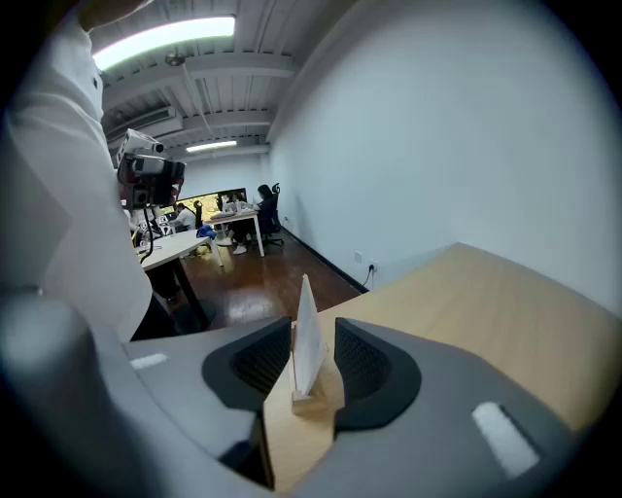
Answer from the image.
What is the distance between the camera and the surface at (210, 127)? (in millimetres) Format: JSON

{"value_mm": 2192}

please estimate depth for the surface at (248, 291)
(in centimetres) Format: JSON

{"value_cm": 148.1}

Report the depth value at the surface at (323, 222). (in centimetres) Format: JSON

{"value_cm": 178.4}

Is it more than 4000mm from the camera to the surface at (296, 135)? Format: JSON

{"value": false}

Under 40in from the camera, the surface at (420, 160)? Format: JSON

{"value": true}

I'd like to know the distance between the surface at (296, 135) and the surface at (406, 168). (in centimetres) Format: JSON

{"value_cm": 191.4}

